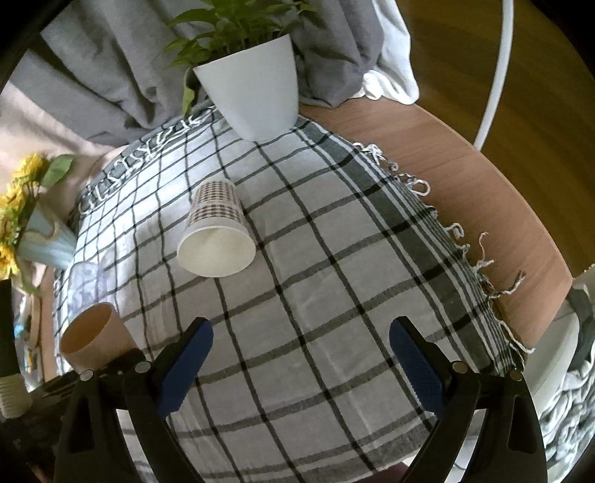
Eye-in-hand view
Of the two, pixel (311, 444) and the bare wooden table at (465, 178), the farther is the bare wooden table at (465, 178).
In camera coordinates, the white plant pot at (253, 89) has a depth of 23 cm.
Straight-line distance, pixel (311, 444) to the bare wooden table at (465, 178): 34 cm.
